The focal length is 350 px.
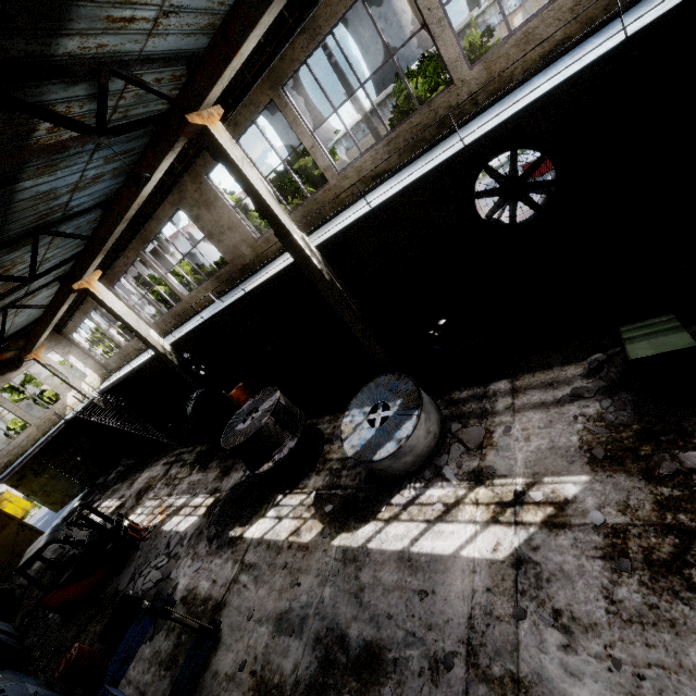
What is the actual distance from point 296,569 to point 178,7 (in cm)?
1189

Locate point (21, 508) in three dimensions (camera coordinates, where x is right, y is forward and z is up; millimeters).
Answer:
(-27526, 29312, -13511)

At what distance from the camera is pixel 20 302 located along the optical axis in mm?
16906

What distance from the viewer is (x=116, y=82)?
7.98m

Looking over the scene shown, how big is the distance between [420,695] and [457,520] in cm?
222

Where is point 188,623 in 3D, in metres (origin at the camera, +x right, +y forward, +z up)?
(-3.02, 6.60, -5.23)

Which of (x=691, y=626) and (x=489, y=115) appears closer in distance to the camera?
(x=691, y=626)

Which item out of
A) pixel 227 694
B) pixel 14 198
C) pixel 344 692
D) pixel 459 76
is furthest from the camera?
pixel 14 198

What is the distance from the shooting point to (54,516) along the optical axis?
78.5ft

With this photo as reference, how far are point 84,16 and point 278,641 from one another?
37.0 feet

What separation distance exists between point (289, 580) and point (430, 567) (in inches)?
122

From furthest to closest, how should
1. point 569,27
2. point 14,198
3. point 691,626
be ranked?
point 14,198 → point 569,27 → point 691,626

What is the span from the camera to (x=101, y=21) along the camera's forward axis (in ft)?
20.6

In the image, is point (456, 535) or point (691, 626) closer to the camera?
point (691, 626)

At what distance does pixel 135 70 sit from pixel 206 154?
3523mm

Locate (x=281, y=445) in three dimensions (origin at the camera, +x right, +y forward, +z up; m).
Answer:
(-1.74, 9.03, -2.53)

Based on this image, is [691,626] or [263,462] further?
[263,462]

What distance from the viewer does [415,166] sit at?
28.2ft

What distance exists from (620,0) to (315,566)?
12.2 meters

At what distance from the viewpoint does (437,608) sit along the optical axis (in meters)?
4.93

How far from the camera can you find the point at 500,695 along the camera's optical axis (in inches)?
154

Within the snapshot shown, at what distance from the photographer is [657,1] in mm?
5668

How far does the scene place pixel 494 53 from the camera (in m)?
7.58
